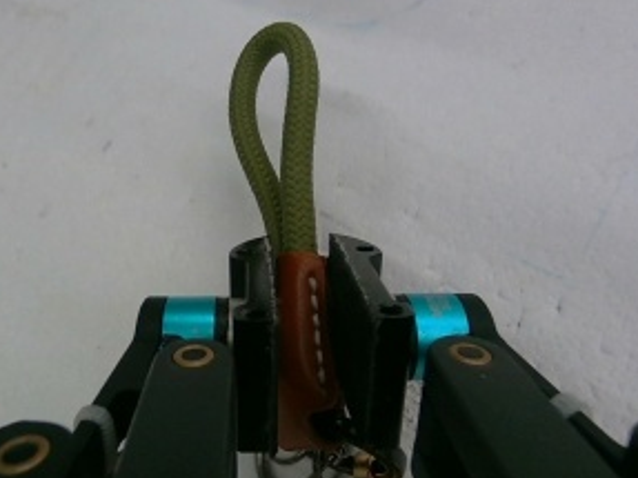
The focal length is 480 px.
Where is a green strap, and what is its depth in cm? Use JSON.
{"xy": [285, 230], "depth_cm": 10.9}
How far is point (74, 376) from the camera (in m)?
0.15
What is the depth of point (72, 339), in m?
0.15
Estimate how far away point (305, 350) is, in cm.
9.4
